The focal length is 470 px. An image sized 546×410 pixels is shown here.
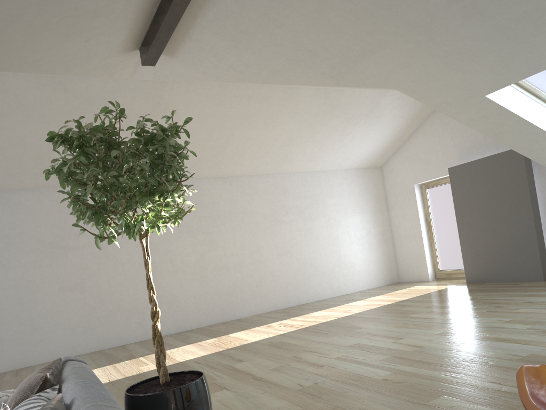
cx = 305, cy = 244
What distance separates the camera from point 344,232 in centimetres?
1057

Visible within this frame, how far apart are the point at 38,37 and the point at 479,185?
7.14 m

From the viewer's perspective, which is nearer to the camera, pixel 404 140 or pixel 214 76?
pixel 214 76

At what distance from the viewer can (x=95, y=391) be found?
79.3 inches

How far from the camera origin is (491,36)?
4.26 m

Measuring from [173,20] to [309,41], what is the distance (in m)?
1.33

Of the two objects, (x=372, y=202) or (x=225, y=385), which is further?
(x=372, y=202)

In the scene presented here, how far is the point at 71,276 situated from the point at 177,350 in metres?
2.50

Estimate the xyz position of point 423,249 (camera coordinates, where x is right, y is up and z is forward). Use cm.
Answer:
(259, -10, 1046)

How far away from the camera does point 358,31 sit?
4510mm

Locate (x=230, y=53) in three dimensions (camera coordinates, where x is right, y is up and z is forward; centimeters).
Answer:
(-84, 211, 523)

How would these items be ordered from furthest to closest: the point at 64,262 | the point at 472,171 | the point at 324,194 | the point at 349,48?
the point at 324,194
the point at 472,171
the point at 64,262
the point at 349,48

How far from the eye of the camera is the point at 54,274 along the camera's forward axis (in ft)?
25.1

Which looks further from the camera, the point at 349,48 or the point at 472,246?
the point at 472,246

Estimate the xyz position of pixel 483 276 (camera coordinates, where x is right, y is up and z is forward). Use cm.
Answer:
(330, -59, 878)

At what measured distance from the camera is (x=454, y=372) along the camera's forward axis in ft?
12.1

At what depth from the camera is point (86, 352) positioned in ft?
25.5

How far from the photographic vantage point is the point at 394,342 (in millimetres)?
5045

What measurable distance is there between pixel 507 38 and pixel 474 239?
5.10 meters

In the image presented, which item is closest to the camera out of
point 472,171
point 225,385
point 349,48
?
point 225,385

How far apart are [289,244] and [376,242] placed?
230cm

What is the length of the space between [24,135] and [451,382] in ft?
20.6

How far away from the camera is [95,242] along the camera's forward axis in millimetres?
2467
